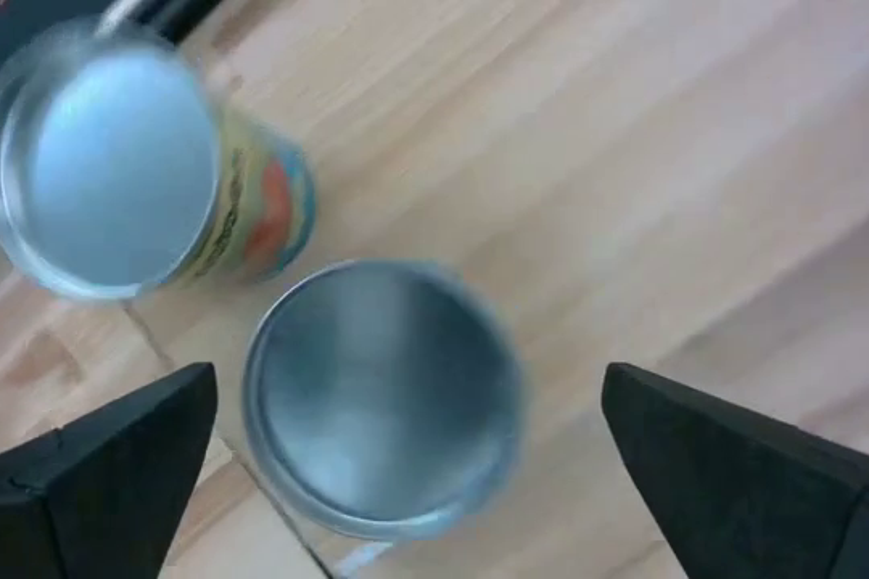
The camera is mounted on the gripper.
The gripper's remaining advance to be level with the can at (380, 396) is 1.7 cm.
